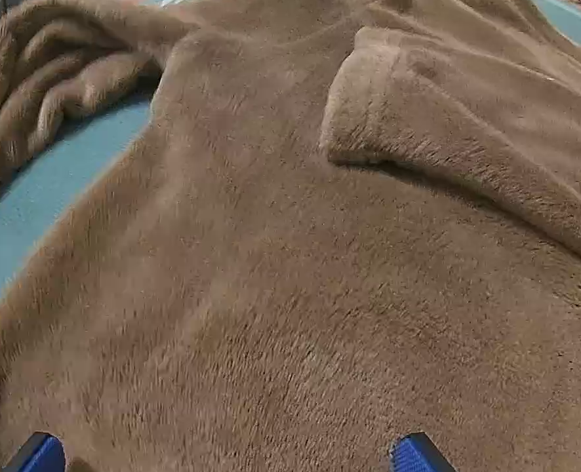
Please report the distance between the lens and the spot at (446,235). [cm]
14.2 cm
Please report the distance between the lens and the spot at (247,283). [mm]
134 mm
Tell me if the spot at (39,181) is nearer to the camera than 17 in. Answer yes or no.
yes
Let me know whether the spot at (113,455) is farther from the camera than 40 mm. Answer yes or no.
yes
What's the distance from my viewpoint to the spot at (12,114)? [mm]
198 mm
